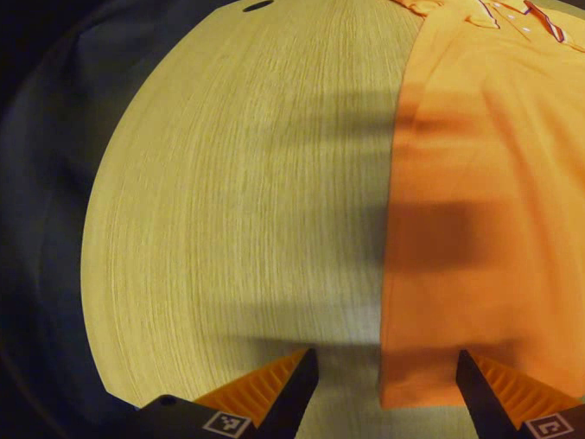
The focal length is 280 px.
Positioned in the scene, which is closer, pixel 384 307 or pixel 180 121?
pixel 384 307

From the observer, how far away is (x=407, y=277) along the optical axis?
13.7 centimetres

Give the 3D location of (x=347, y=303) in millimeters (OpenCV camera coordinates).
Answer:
(29, 53, 145)

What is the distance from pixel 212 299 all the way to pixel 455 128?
0.684 feet

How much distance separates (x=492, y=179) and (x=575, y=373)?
0.158m

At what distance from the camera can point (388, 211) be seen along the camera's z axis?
152 millimetres

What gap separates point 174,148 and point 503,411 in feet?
0.990

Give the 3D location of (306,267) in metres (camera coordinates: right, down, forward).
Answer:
(0.007, 0.031, 0.159)

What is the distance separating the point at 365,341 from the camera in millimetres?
135

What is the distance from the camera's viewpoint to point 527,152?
0.423ft

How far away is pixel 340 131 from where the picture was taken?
0.182 m

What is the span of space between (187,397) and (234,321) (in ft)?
0.307

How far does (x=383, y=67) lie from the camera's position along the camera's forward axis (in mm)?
193

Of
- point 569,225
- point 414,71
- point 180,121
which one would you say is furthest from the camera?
point 180,121

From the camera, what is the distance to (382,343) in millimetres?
131

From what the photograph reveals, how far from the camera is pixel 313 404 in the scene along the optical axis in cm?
13.4

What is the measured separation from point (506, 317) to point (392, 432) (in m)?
0.108

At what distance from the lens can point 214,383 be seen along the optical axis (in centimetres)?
15.8

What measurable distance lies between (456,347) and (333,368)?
0.235 ft

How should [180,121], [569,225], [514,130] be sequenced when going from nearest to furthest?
[569,225], [514,130], [180,121]

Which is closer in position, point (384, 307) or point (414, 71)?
point (384, 307)

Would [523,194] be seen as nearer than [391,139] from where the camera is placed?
Yes

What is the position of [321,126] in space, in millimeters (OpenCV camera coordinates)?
(16, -75, 189)
